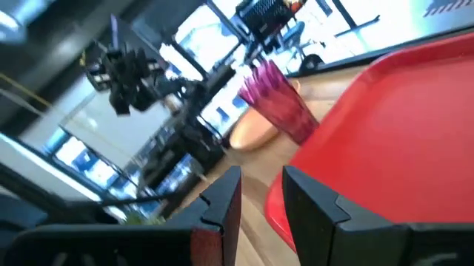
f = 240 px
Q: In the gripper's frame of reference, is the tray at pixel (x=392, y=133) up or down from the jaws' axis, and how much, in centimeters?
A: down: 5.8 centimeters
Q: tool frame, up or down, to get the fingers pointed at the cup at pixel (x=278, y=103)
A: down
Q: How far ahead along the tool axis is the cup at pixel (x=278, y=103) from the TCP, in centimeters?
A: approximately 32.4 centimeters
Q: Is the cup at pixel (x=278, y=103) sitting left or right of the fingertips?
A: right
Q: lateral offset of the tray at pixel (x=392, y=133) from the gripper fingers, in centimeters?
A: right: 19.3 centimeters
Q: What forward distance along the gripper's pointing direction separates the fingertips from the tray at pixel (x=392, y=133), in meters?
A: approximately 0.205 meters
